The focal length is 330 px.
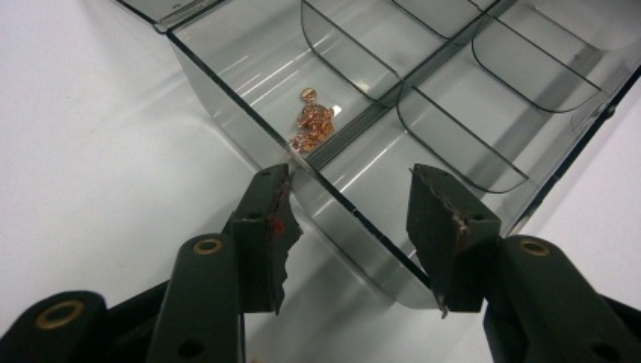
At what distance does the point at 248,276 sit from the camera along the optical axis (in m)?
0.070

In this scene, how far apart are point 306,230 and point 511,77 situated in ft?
0.416

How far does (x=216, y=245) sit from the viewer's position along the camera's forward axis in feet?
0.219

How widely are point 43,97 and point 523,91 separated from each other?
9.04 inches

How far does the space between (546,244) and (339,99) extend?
0.362 ft

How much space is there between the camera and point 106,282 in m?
0.120

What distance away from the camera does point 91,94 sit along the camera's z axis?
0.495ft

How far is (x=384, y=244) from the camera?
0.086 m

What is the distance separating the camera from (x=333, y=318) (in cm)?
12.0

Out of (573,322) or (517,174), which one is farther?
(517,174)

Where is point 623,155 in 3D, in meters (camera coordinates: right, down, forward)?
(0.144, -0.013, 0.154)

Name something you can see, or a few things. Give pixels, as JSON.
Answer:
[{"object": "clear plastic compartment box", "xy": [227, 99]}, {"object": "chain", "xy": [312, 121]}]

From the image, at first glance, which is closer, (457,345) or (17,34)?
(457,345)

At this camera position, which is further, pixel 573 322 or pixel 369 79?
pixel 369 79

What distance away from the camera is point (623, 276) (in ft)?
0.433

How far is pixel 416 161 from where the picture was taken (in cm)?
14.5

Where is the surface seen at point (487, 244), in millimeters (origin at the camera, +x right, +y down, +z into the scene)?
(34, 13, 67)
